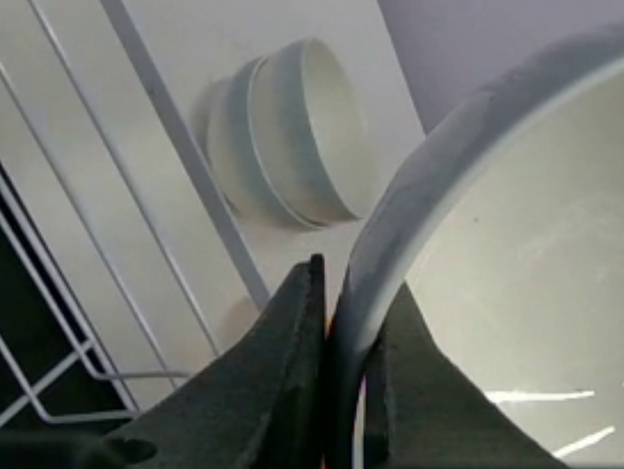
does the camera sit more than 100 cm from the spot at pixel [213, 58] No
